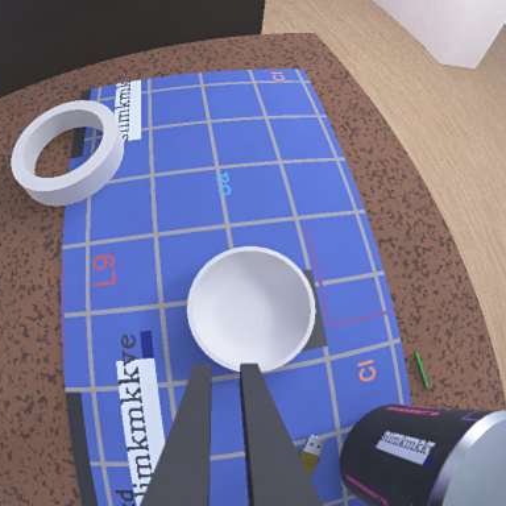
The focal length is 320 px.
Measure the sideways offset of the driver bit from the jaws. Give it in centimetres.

right by 15.1

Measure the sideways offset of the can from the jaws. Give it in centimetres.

right by 8.8

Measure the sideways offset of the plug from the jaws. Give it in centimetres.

right by 5.8

